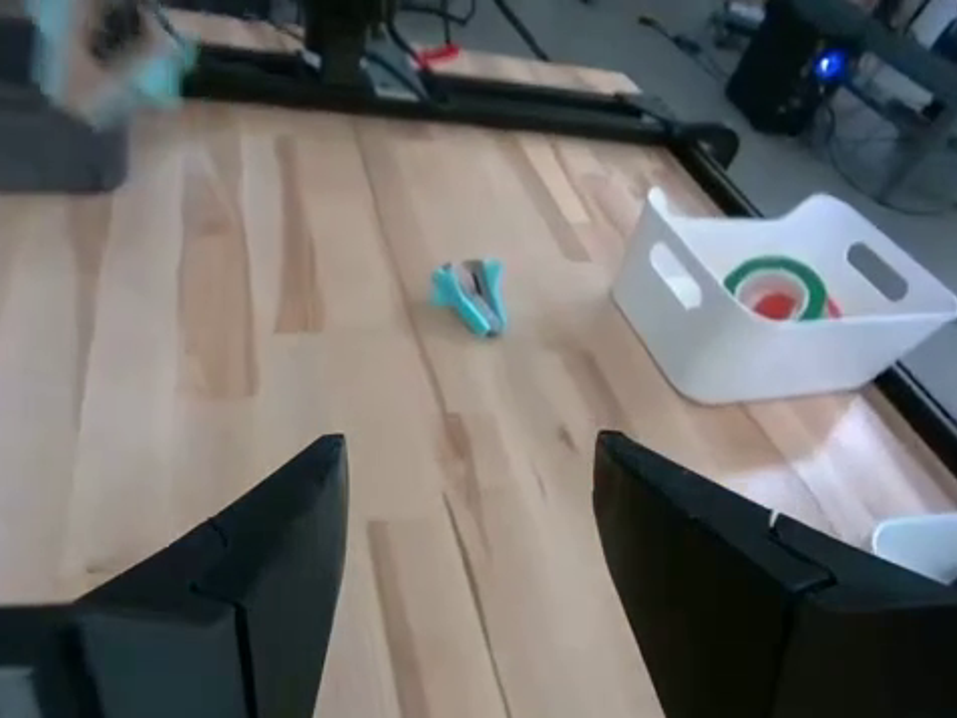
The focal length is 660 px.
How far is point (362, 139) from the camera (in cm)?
56.9
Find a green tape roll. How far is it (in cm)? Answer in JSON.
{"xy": [758, 264], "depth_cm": 43.2}
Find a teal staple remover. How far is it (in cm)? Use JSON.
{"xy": [469, 280], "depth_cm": 43.8}
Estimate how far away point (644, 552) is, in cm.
8.8
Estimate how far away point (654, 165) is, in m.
0.669
